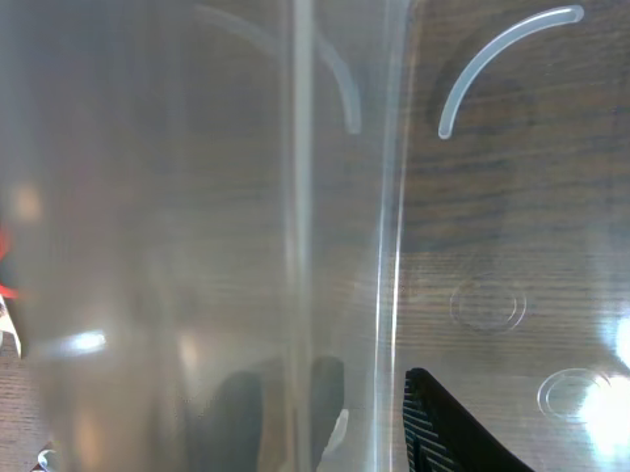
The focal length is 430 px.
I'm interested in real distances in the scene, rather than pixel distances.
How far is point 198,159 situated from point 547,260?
10.0cm

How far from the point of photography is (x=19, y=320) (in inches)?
5.85

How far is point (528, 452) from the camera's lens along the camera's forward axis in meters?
0.14

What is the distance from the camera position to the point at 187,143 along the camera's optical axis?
0.12 metres

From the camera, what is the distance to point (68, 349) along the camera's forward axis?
0.512 feet

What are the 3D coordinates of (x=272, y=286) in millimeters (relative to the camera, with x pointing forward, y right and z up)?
(131, -13, -15)

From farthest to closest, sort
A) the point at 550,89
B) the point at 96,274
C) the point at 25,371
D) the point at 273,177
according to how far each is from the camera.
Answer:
the point at 25,371, the point at 96,274, the point at 273,177, the point at 550,89

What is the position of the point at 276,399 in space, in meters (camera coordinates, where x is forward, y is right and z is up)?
(0.147, -0.013, -0.056)

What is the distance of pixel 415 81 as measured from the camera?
0.10 metres

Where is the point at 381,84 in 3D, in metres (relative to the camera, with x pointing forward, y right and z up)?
(0.105, 0.016, 0.038)

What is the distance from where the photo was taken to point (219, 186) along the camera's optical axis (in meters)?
0.12

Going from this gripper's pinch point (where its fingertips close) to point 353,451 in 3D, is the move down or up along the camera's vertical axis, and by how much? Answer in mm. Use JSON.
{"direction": "down", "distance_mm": 42}

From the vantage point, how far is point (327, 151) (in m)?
0.11

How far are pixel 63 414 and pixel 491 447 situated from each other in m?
0.17

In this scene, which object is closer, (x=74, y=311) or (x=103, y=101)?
(x=103, y=101)

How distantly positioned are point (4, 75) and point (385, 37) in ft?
0.35

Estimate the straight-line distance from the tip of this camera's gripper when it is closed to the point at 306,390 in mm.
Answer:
51

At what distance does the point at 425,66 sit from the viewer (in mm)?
102

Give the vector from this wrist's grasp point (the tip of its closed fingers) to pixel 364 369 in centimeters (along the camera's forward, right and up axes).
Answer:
(4.0, 1.2, -0.9)

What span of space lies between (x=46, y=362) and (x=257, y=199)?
10.7cm

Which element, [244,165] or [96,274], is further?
[96,274]

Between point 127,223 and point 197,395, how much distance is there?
6.7cm

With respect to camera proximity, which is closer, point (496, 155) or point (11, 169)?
point (496, 155)

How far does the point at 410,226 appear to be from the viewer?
11.6cm

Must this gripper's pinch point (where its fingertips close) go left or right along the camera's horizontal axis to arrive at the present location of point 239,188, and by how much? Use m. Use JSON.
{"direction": "left", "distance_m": 0.025}

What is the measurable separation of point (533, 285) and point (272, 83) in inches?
3.50

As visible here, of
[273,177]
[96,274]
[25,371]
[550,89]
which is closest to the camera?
[550,89]
